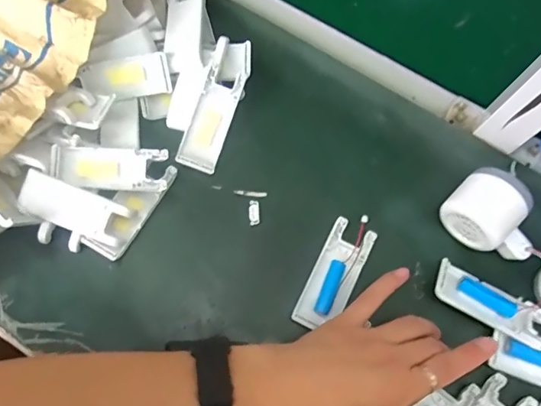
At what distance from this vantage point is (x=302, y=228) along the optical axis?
1.459 ft

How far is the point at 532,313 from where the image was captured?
1.402 ft

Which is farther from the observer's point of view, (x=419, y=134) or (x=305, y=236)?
(x=419, y=134)

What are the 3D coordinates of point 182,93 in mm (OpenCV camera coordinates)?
(-90, -111, 471)

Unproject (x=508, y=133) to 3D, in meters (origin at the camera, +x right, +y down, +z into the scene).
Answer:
(0.220, -0.064, 0.450)

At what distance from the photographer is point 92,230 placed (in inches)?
16.44

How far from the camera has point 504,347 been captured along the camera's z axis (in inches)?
16.57

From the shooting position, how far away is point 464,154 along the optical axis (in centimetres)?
48.5

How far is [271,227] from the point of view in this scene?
0.446m

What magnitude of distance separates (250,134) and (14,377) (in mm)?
293

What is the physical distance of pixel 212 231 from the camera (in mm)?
441

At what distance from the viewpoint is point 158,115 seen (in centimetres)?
47.9

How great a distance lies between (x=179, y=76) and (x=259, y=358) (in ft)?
0.968

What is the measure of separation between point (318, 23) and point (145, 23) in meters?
0.180

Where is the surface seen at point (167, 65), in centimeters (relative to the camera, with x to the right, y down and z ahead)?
(-10.4, -13.9, 46.8)

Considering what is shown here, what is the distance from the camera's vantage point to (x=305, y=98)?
0.483 metres

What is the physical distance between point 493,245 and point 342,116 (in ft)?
0.603

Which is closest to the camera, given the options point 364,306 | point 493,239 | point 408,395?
point 408,395

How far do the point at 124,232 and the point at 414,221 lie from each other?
27.5 centimetres

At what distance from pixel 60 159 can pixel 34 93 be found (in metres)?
0.064

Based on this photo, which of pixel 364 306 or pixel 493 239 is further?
pixel 493 239

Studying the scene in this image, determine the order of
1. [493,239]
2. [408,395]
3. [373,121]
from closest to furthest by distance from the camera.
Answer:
[408,395], [493,239], [373,121]

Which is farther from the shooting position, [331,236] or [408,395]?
[331,236]
